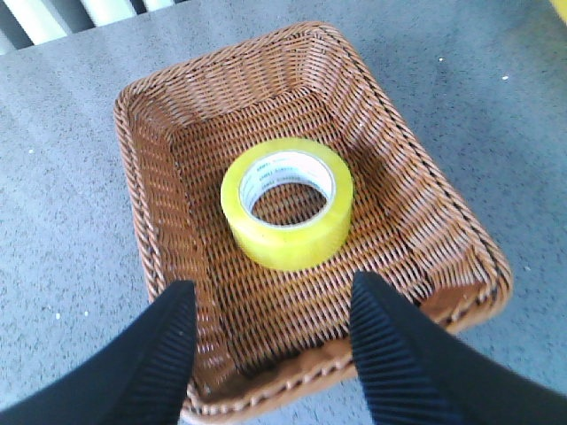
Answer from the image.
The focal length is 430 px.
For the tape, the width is 10.6cm.
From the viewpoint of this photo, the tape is 39.2cm away.
